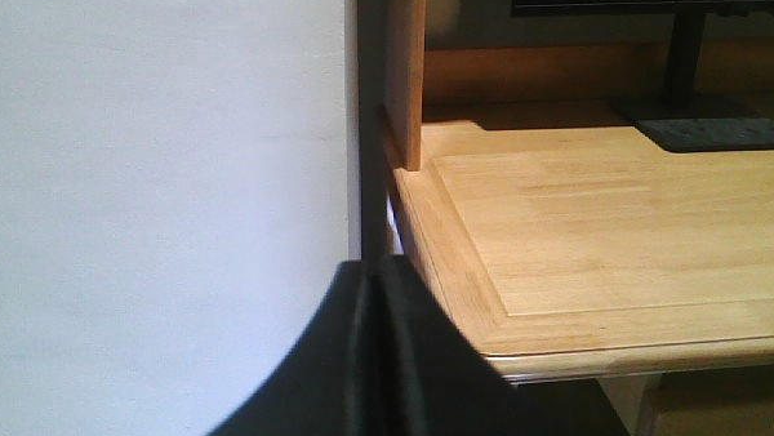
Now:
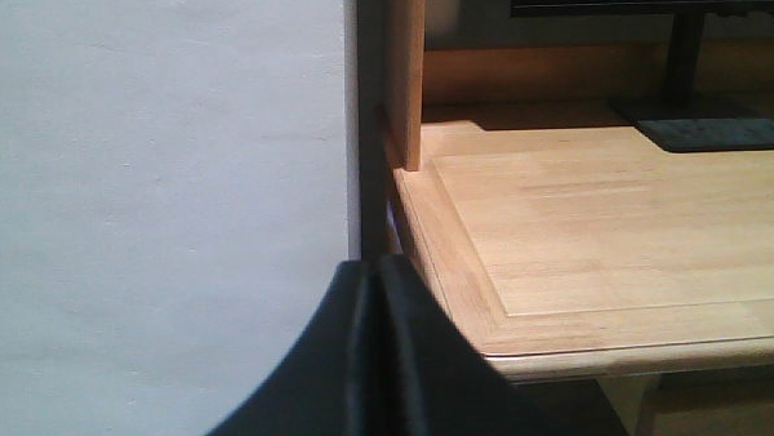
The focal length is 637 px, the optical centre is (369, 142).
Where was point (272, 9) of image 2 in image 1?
[273, 9]
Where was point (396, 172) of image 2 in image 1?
[397, 172]
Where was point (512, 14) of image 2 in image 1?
[513, 15]
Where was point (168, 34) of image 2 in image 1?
[168, 33]
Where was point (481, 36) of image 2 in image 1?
[482, 36]
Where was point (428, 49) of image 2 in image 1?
[429, 49]
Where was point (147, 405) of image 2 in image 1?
[147, 405]
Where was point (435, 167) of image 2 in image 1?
[435, 166]
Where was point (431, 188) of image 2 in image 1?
[431, 188]
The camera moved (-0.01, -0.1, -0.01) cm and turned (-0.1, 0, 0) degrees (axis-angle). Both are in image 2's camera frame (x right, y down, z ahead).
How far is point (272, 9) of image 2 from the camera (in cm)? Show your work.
In image 1: (273, 9)
Lens distortion: small
With the camera's turn undone = (273, 9) rotated by (0.1, 0, 0) degrees = (273, 8)
Disparity in x = 273 − 272 = 1 px, too small to triangulate
Estimated depth ≈ 63.5 cm
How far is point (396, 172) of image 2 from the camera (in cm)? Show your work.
In image 1: (397, 172)
Lens distortion: small
With the camera's turn undone = (397, 172) rotated by (0.1, 0, 0) degrees = (397, 171)
Disparity in x = 397 − 396 = 1 px, too small to triangulate
Estimated depth ≈ 72.6 cm
